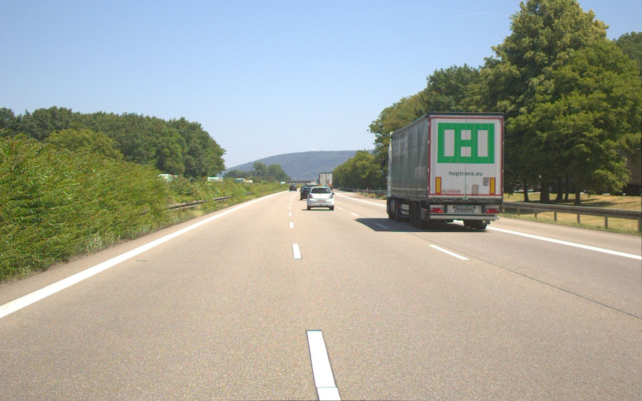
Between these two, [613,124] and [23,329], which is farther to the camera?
[613,124]

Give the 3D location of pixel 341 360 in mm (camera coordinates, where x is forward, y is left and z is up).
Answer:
(10013, -202, -1423)

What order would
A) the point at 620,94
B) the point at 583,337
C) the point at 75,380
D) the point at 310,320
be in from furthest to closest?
the point at 620,94
the point at 310,320
the point at 583,337
the point at 75,380

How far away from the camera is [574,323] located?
1293 centimetres

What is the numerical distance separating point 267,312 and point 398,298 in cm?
252

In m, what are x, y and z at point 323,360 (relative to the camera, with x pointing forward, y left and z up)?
(10.07, -0.04, -1.43)

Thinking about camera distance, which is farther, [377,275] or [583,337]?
[377,275]

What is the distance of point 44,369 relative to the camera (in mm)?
9506

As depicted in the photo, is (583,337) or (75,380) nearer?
(75,380)

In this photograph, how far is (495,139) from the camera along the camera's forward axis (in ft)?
123

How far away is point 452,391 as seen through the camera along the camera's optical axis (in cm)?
852

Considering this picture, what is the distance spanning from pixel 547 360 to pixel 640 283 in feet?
28.5

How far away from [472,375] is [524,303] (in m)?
5.96

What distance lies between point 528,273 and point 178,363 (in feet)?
37.3

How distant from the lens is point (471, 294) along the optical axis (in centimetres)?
1623

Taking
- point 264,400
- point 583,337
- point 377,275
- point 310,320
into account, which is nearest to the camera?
point 264,400

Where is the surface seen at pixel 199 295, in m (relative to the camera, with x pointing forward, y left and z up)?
(15.76, 1.64, -1.35)

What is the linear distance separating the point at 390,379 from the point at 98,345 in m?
3.30

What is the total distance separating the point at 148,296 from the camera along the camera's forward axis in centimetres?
1560

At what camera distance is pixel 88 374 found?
9.25 metres

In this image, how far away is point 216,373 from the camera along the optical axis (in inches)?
366

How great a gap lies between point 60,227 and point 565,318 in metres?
11.2

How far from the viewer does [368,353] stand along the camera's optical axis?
10.6 meters
